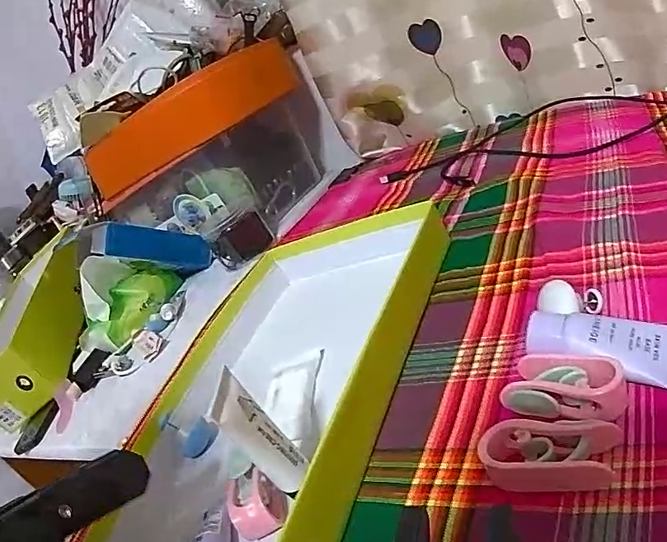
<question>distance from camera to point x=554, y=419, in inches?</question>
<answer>6.9in</answer>
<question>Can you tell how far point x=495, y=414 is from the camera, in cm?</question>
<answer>19.8cm</answer>
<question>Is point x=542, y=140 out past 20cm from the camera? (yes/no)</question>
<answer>Yes</answer>
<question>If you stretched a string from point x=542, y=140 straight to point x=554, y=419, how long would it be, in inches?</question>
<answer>13.6in</answer>
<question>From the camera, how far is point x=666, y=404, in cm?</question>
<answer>15.5cm</answer>
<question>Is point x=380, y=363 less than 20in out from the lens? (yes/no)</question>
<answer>Yes</answer>
